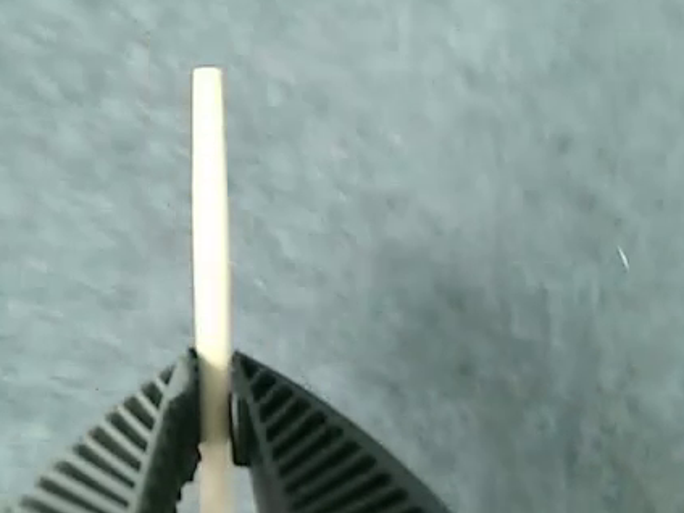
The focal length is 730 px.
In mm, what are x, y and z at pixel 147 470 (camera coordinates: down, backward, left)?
(29, -96, 26)

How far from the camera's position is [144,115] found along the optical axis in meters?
0.242

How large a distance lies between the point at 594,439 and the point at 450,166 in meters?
0.099

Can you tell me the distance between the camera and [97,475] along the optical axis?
0.094 meters

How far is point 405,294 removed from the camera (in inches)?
9.45

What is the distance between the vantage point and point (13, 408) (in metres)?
0.218

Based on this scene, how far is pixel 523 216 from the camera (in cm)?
25.0

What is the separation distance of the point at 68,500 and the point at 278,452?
0.030 meters

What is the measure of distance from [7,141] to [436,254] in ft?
0.481

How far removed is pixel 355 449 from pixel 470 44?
19.0 cm

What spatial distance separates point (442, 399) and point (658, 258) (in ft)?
0.283

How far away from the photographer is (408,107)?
9.96 inches

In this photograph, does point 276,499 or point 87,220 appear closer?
point 276,499

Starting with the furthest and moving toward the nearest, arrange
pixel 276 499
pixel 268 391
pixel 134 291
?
pixel 134 291 > pixel 268 391 > pixel 276 499

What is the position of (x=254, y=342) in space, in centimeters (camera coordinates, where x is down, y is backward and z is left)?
(2.8, -23.1, 2.8)

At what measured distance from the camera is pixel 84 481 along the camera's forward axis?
0.094 m

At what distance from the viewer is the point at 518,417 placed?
23.7 centimetres

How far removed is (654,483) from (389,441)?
84 millimetres

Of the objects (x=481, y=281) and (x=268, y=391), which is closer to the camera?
(x=268, y=391)

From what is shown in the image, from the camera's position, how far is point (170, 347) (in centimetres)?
22.8

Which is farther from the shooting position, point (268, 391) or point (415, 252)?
point (415, 252)

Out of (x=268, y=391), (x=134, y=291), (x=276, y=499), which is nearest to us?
(x=276, y=499)

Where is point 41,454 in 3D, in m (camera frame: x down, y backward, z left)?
(0.061, -0.216, 0.093)
